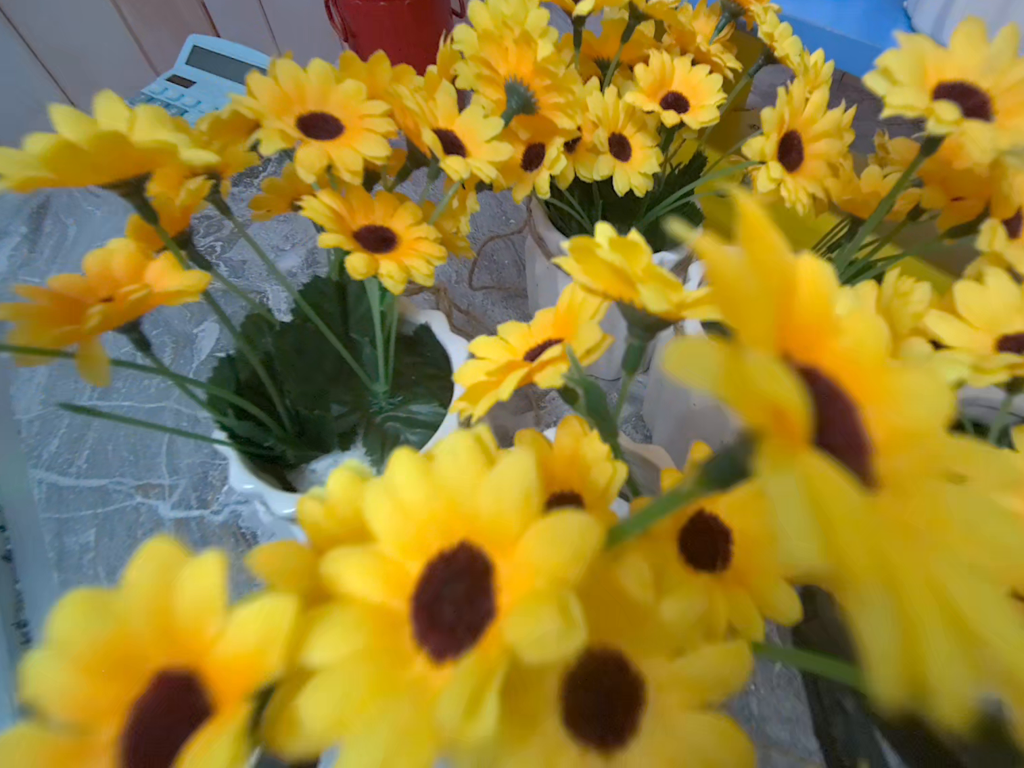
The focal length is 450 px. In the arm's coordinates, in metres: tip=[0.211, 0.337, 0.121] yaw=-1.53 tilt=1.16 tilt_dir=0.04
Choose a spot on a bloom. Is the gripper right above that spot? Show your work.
Bloom: pixel (377, 224)
Where the gripper would land: (572, 685)
Offset right in the image: about -0.061 m
Offset up in the image: about 0.095 m
Image right, in the arm's axes = (cos(yaw), sin(yaw)) = (cos(-1.53), sin(-1.53)) = (0.041, -0.999)
Image up, in the arm's axes = (-sin(yaw), cos(yaw)) = (0.999, 0.041)
Move = offset right * image right + offset up * image up = -0.061 * (0.041, -0.999) + 0.095 * (0.999, 0.041) = (0.092, 0.065) m
New position = tip + move = (0.211, 0.337) + (0.092, 0.065) = (0.303, 0.402) m
Length of the move = sqrt(0.092^2 + 0.065^2) = 0.113 m
Lined up (within 0.02 m)? 0.113 >= 0.02, so no
